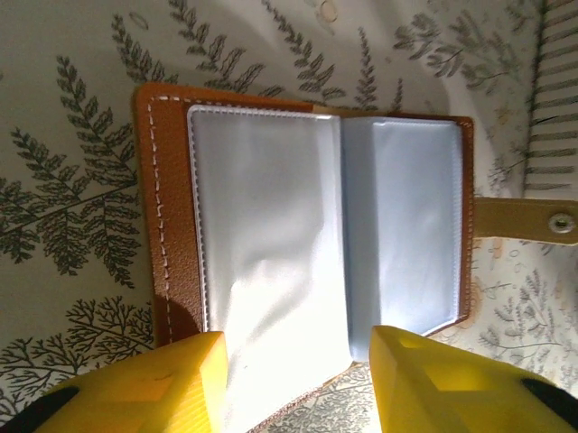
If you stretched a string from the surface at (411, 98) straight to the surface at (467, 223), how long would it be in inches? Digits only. 2.6
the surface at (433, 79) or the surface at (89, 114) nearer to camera surface at (89, 114)
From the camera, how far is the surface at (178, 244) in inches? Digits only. 3.4
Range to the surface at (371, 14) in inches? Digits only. 5.5
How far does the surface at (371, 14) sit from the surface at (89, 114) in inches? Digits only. 4.4
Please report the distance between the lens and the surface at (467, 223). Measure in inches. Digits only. 6.7
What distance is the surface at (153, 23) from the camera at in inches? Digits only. 3.8
